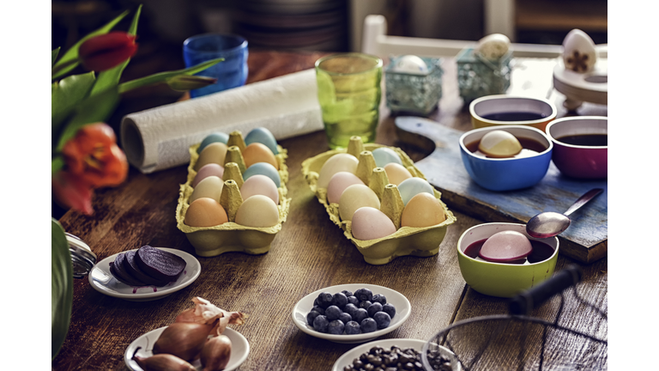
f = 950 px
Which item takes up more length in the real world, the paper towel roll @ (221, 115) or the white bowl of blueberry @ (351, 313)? paper towel roll
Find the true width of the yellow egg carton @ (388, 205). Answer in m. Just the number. 0.106
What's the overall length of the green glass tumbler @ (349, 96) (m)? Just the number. 0.130
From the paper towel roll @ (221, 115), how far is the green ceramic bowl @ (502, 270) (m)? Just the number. 0.543
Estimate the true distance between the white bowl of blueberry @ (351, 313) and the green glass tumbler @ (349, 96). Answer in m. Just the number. 0.462
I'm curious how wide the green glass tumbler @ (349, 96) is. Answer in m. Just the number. 0.086
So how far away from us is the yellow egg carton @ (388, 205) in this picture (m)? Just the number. 1.037
